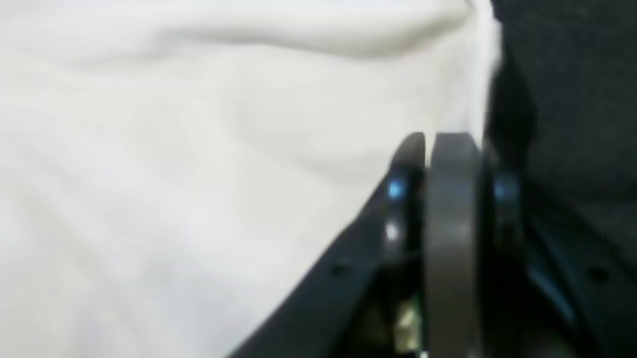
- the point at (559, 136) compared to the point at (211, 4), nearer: The point at (559, 136)
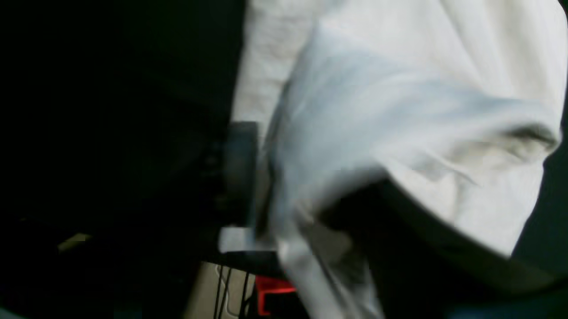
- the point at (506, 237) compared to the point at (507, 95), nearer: The point at (507, 95)
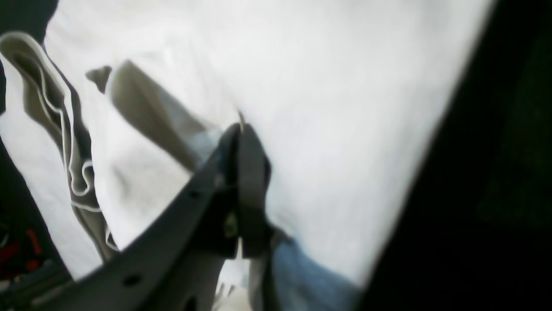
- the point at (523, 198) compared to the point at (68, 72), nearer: The point at (523, 198)
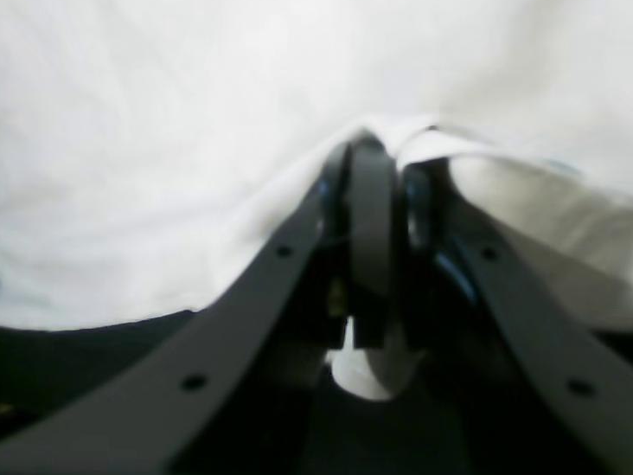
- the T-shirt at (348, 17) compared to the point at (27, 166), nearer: The T-shirt at (348, 17)
